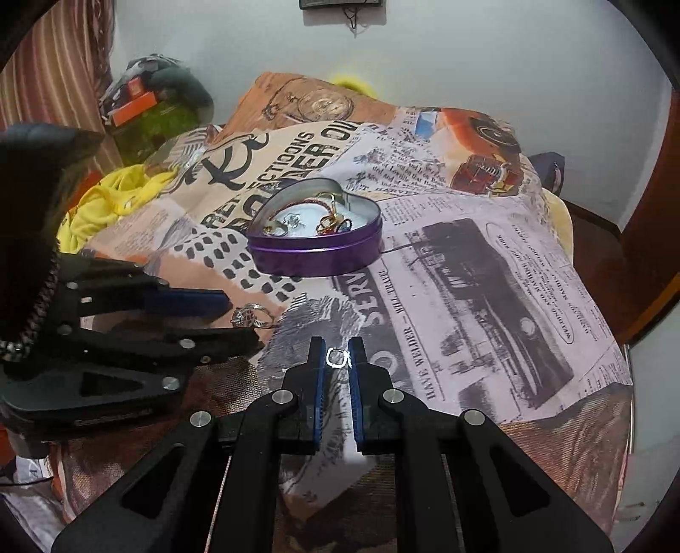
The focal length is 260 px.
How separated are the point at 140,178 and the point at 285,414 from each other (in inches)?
29.66

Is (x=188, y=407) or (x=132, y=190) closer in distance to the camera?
(x=188, y=407)

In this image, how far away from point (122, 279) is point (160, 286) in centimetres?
2.6

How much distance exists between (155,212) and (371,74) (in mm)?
1322

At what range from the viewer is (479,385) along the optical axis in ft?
0.39

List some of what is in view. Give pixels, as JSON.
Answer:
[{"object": "small silver ring", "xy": [337, 358]}]

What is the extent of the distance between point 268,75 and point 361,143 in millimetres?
499

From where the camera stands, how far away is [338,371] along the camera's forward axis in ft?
0.46

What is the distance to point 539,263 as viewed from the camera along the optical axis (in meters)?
0.18

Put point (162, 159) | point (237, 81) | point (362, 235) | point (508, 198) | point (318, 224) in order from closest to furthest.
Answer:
1. point (362, 235)
2. point (318, 224)
3. point (508, 198)
4. point (162, 159)
5. point (237, 81)

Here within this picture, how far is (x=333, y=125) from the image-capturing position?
1.125ft

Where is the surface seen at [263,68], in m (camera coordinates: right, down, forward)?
(-0.380, -1.196, 1.084)

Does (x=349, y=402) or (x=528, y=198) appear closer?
(x=349, y=402)

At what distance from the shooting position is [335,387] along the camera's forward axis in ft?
0.44

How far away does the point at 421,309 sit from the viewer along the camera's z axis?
159 mm

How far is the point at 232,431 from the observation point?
0.218ft

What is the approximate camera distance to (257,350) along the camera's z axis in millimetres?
153

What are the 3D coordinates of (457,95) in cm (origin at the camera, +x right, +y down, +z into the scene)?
(63.9, -93.7, 96.5)
